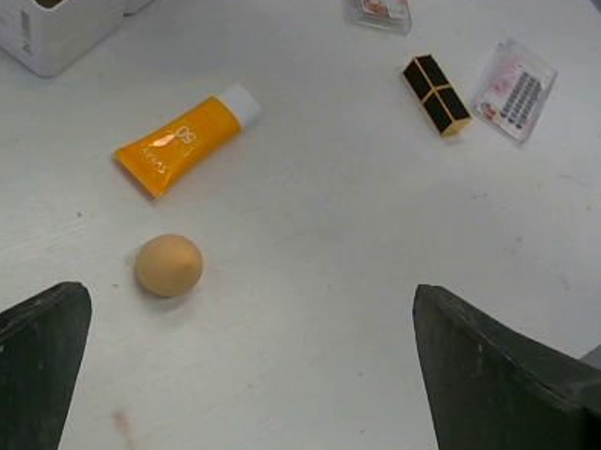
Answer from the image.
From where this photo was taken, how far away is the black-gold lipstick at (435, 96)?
53.7cm
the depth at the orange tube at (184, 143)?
42.4cm
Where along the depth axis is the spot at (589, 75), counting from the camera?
67.0cm
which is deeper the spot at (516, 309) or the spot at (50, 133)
the spot at (516, 309)
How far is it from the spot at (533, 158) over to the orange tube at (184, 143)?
33.9cm
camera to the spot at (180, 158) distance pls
42.0cm
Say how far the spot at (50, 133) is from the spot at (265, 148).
15.9cm
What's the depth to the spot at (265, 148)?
47.0cm
